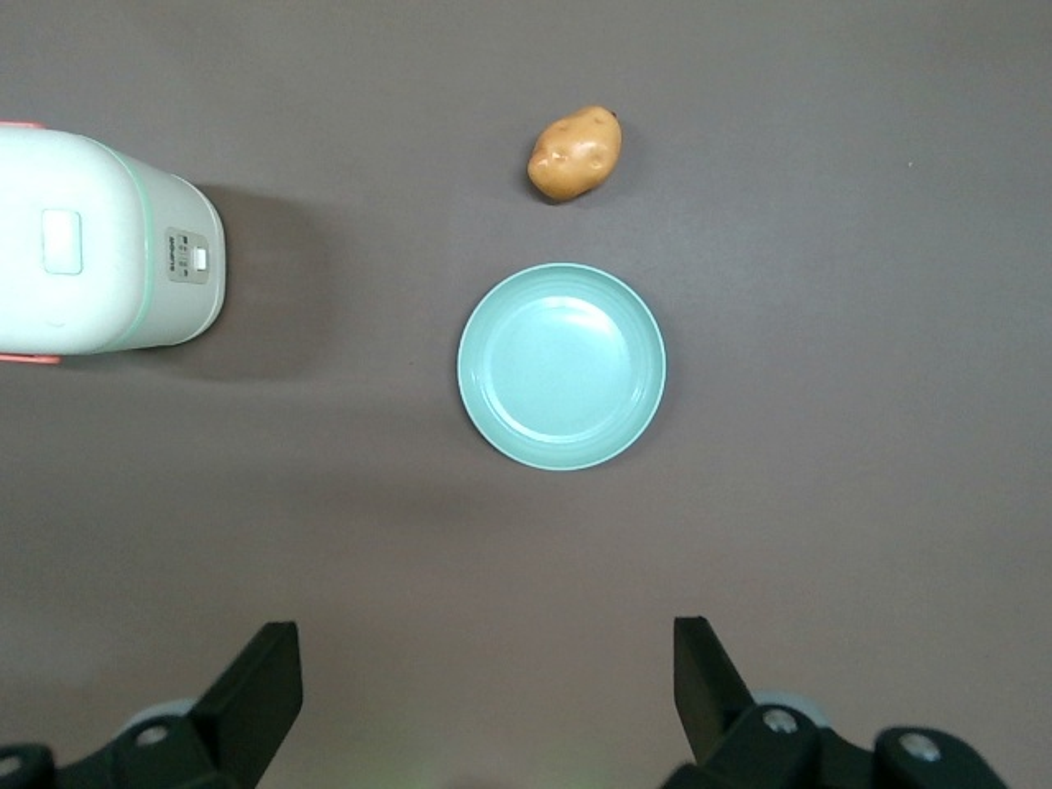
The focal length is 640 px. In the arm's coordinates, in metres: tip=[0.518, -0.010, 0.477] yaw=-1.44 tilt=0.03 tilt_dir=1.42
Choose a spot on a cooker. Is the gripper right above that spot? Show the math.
Cooker: pixel (92, 240)
Where the gripper would land: (539, 392)
Error right in the picture ~ -0.310 m
Error up in the picture ~ 0.134 m
Picture right, in the arm's axes = (cos(yaw), sin(yaw)) = (cos(-1.44), sin(-1.44)) = (0.130, -0.991)
Picture up, in the arm's axes = (-sin(yaw), cos(yaw)) = (0.991, 0.130)
Move = error right * picture right + error up * picture up = -0.310 * (0.130, -0.991) + 0.134 * (0.991, 0.130) = (0.092, 0.325) m
Target = tip + move = (0.518, -0.010) + (0.092, 0.325) = (0.610, 0.315) m
Distance to move = sqrt(0.092**2 + 0.325**2) = 0.338 m
Lined up (within 0.02 m)? 0.338 >= 0.02, so no
